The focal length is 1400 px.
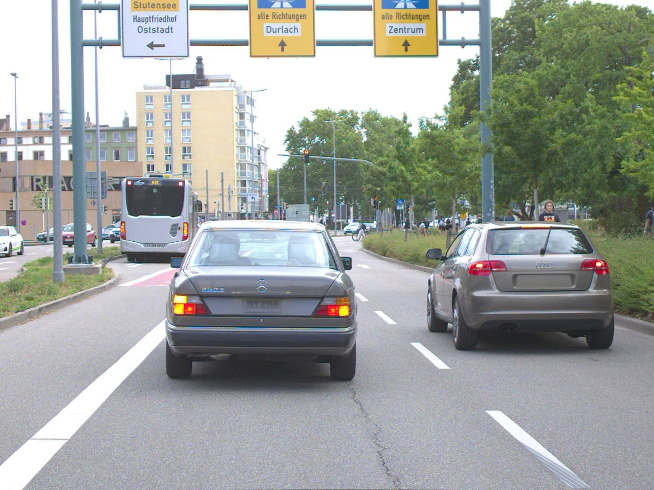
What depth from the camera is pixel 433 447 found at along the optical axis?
906 centimetres

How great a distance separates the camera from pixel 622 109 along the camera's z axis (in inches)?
2595

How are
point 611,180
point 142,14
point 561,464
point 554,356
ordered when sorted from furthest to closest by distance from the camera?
1. point 611,180
2. point 142,14
3. point 554,356
4. point 561,464

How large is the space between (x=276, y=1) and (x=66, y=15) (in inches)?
285

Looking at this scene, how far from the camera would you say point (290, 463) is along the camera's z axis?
846 centimetres

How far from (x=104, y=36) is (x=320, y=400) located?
2623 cm

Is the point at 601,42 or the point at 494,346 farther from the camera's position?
the point at 601,42

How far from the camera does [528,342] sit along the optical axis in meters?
16.7

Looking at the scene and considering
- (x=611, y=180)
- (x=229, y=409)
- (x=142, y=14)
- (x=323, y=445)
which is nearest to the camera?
(x=323, y=445)

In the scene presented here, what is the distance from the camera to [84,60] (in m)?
35.9

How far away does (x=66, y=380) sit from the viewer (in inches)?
490

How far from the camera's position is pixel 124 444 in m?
9.12

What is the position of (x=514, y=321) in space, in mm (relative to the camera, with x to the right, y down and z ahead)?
(1938, 789, 14475)

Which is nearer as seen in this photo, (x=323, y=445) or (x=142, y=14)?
(x=323, y=445)

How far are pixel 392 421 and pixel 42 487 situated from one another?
327 cm

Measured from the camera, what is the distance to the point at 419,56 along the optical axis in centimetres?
3676

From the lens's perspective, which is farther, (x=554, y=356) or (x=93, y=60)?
(x=93, y=60)

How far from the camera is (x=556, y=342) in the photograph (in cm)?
1660

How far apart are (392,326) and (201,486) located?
453 inches

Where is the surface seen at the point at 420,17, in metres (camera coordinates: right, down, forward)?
(2.46, -5.94, 36.70)

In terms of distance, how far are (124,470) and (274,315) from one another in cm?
315

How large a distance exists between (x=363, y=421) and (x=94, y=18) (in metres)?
27.4

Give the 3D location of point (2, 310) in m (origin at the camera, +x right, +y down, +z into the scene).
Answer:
(-4.66, 0.94, 20.13)
